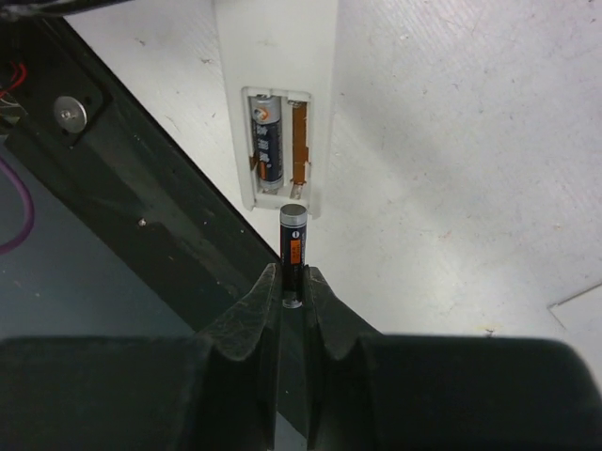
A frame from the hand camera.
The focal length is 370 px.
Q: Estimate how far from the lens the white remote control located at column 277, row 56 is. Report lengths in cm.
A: 10.2 cm
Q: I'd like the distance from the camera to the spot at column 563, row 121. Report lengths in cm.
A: 24.0 cm
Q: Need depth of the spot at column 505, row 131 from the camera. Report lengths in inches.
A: 9.8 in
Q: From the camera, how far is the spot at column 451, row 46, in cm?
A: 23.6 cm
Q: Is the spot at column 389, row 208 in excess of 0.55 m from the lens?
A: Nope
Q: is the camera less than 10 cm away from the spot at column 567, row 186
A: Nope
